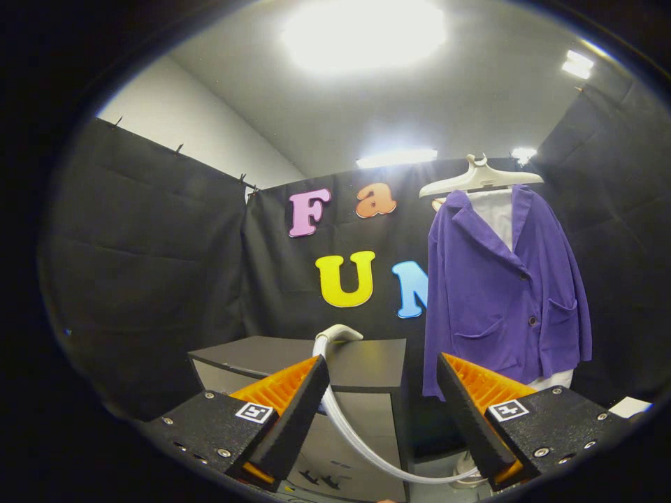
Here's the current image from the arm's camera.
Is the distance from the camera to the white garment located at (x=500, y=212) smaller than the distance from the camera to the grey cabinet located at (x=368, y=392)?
no

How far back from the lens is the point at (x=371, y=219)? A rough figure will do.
1239 mm

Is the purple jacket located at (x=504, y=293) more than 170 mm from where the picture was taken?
yes

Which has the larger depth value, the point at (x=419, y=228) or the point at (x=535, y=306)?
the point at (x=419, y=228)

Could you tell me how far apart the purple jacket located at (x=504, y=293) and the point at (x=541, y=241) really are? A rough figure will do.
184 mm

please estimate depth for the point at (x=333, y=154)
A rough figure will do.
2902 mm

